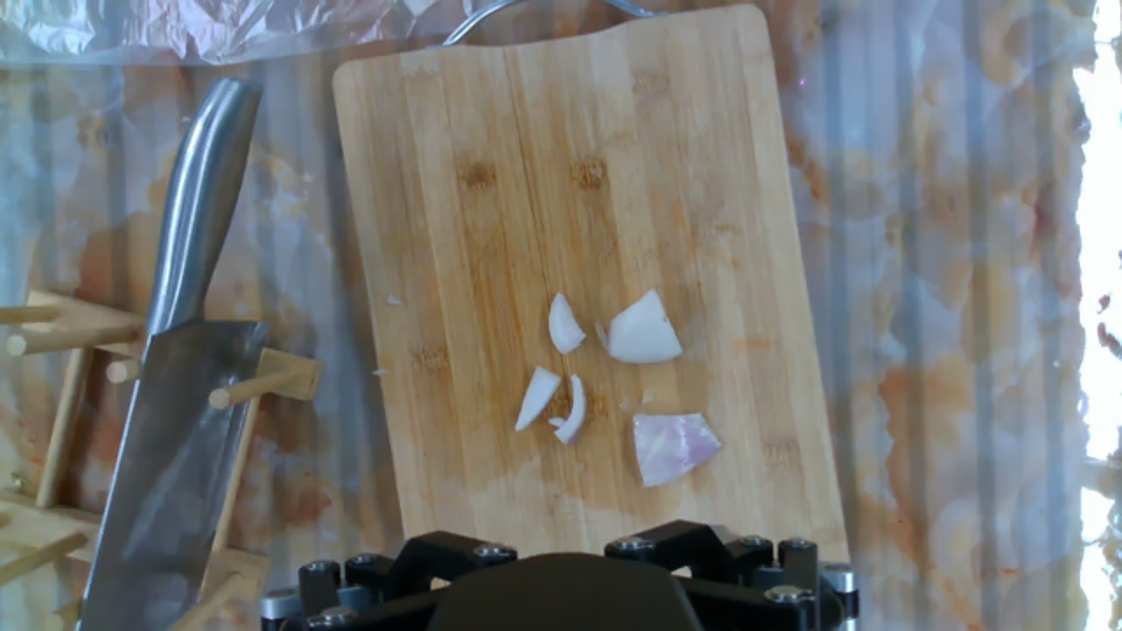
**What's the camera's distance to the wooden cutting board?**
Relative to the camera, the wooden cutting board sits at a depth of 429 millimetres.

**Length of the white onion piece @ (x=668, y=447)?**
The physical length of the white onion piece @ (x=668, y=447) comes to roughly 45 millimetres.

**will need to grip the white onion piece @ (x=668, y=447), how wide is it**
For the white onion piece @ (x=668, y=447), the width is 32 millimetres.

